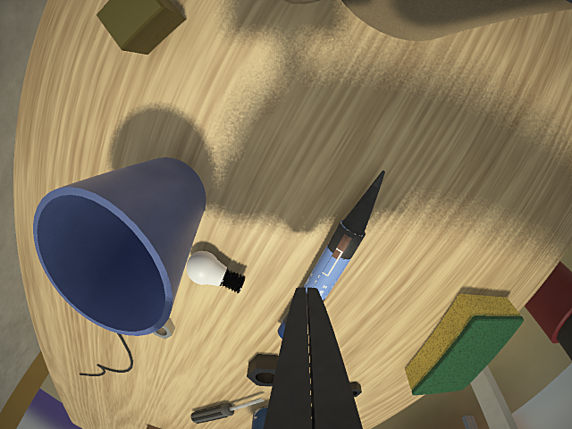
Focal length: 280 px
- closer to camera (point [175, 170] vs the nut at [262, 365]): Point [175, 170].
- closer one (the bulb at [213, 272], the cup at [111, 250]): The cup.
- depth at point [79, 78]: 5.3 inches.
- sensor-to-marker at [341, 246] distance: 6.4 inches.
